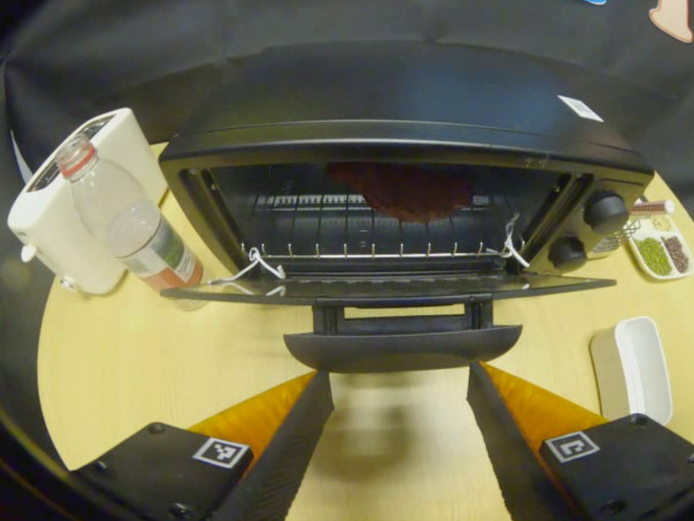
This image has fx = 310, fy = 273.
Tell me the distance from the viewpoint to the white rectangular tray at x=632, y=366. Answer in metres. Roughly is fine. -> It's 0.20 m away.
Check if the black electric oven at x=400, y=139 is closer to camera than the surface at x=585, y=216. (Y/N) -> Y.
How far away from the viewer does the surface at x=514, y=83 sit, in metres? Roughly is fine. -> 0.16 m or so.
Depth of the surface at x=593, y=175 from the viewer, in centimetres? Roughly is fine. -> About 12 cm from the camera.
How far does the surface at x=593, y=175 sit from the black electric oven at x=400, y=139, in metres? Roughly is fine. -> Around 0.11 m.
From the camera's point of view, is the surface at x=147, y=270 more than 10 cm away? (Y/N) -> Y.
